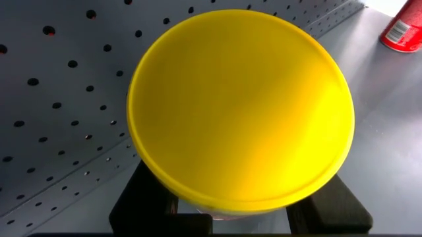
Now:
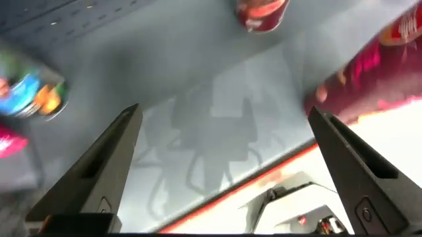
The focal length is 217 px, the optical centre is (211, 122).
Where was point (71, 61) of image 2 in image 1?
out of view
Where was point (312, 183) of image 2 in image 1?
out of view
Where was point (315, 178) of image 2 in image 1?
out of view
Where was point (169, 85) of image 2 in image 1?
out of view
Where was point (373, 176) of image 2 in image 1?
on the gripper
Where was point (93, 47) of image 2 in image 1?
out of view
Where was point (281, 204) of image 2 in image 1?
out of view
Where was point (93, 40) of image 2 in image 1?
out of view
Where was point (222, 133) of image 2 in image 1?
out of view
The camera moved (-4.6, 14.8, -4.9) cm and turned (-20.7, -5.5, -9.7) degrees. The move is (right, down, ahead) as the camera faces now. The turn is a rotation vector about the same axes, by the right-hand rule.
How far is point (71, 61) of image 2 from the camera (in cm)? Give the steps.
Match in image 1: out of view, so can't triangulate
Depth ≈ 31.7 cm
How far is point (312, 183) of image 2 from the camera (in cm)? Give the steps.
Match in image 1: out of view, so can't triangulate
Depth ≈ 102.6 cm
